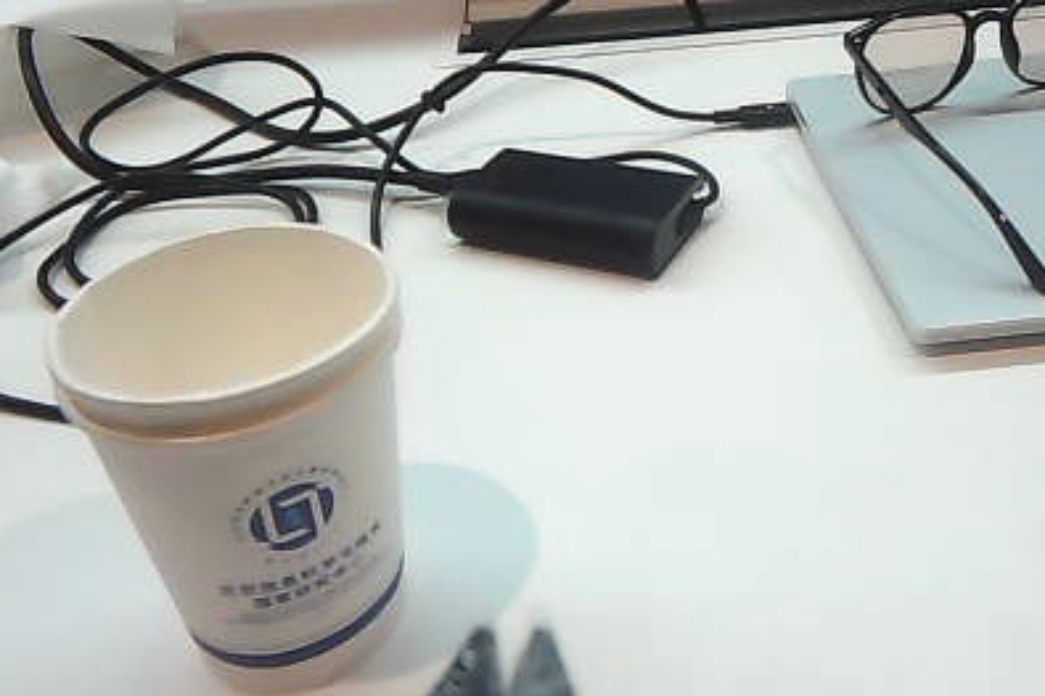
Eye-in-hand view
Input: Before I do anything, I need to know how wide the white paper cup is. Report lengths in mm.
Output: ~64 mm
Input: Along its longest axis, how long is the white paper cup (mm)?
Output: ~106 mm
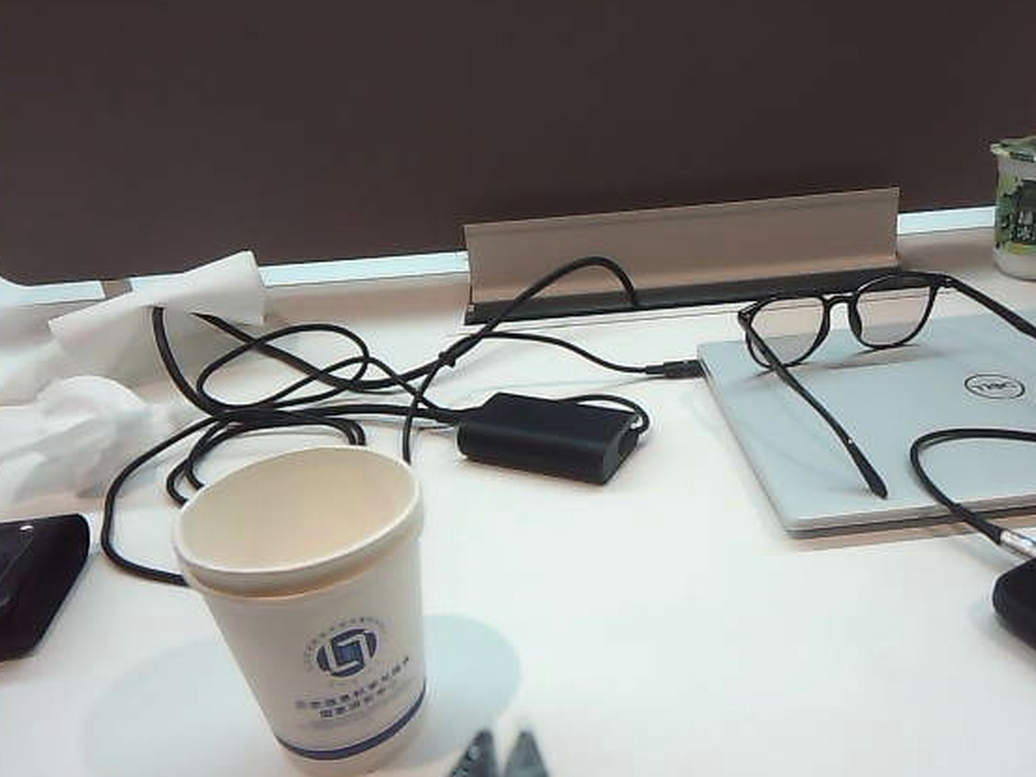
Input: Before I do anything, I need to know how wide the cup is. Report lengths in mm.
Output: ~64 mm
Input: Along its longest axis, how long is the cup (mm)?
Output: ~105 mm
